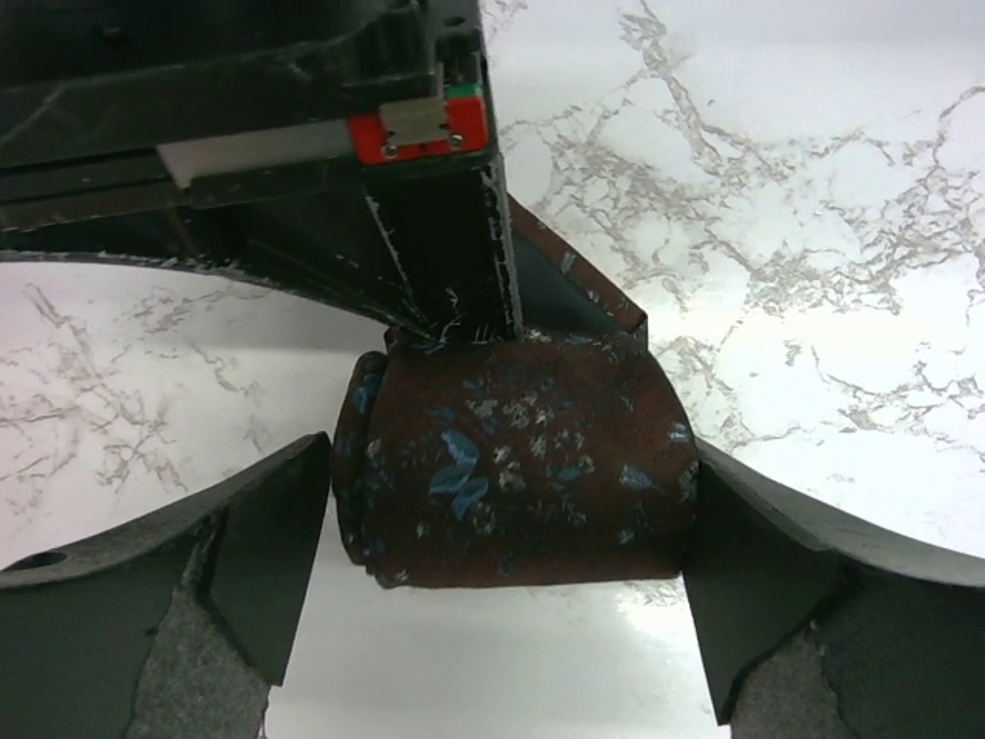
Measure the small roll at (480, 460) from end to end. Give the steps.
Actual span ≈ 7.5 cm
Edge pixels: (334, 464), (695, 456)
Span in pixels = √((695 - 334)² + (464 - 456)²) = 361 px
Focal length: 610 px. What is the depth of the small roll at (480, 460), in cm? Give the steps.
Distance from the camera = focal length × actual span / span in pixels = 610 × 7.5 / 361 = 12.7 cm
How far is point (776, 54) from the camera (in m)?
0.187
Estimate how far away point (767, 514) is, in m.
0.093
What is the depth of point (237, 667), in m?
0.097
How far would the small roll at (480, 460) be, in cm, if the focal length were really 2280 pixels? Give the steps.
Distance from the camera = focal length × actual span / span in pixels = 2280 × 7.5 / 361 = 47.4 cm
